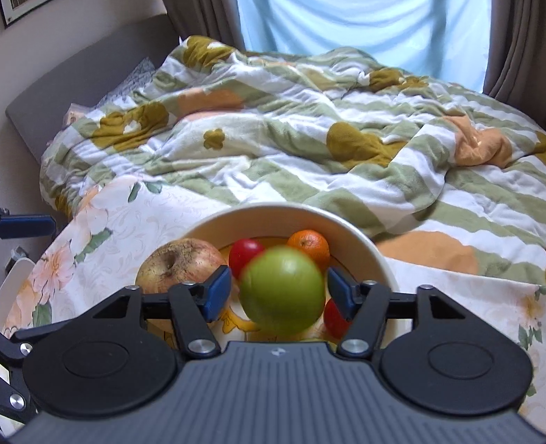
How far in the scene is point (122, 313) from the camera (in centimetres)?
7.6

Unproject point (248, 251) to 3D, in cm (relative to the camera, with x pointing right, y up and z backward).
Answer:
(-1.9, -2.2, -19.7)

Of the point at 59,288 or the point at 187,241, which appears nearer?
the point at 187,241

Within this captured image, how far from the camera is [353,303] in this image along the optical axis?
9.7cm

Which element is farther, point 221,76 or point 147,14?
point 147,14

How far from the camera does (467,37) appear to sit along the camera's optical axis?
67.4 centimetres

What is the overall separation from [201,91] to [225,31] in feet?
2.264

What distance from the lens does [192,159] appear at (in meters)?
0.641

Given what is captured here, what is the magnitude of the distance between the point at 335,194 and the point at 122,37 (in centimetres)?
136.6

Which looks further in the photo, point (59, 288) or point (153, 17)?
point (153, 17)

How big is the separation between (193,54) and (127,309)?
1.059 m

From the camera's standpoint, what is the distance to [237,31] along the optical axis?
1098 mm

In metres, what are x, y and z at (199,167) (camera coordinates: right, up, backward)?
(-0.183, 0.134, -0.625)

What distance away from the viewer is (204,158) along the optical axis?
63.5 centimetres

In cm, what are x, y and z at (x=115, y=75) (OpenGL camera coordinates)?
(-79.8, 72.3, -98.1)

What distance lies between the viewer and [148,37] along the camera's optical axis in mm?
1055

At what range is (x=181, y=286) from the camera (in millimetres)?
99

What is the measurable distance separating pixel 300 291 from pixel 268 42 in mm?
1493

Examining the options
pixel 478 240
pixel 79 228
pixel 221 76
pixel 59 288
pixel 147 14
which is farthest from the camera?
pixel 147 14

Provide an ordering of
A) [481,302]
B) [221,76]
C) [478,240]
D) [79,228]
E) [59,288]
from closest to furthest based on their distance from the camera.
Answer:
[481,302]
[59,288]
[79,228]
[478,240]
[221,76]

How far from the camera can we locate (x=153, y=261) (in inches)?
6.55

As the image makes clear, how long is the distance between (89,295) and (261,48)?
1498mm

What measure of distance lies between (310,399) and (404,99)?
84.4 centimetres
